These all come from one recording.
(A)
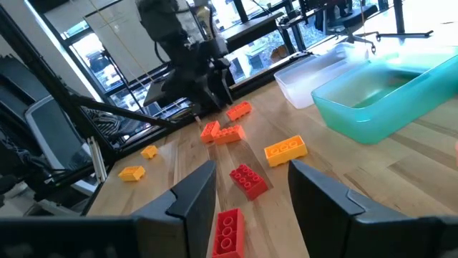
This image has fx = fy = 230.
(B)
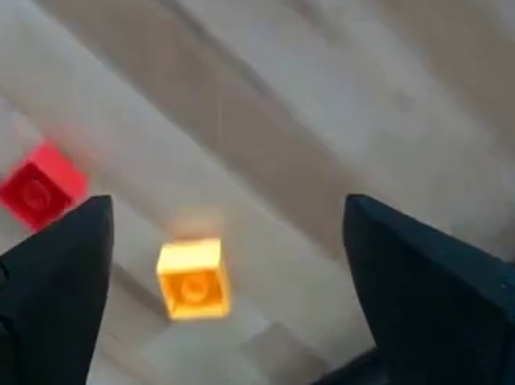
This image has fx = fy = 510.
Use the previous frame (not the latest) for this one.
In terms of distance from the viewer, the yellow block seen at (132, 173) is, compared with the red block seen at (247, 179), farther.
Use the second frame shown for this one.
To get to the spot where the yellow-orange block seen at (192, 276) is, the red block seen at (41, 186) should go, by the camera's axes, 7.5 cm to the right, 4.6 cm down and 0.7 cm forward.
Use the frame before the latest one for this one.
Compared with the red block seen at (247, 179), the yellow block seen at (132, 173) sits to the left in the photo.
